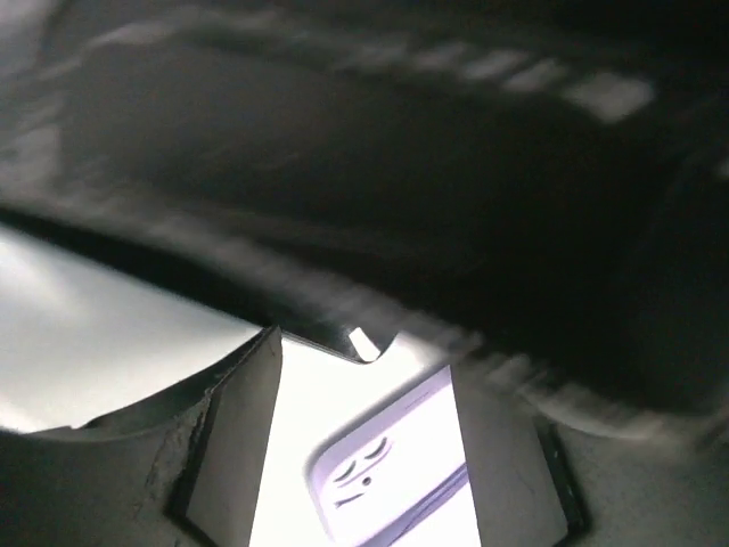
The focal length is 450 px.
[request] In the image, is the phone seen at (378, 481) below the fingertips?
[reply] Yes.
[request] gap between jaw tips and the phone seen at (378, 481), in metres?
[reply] I estimate 0.104 m.
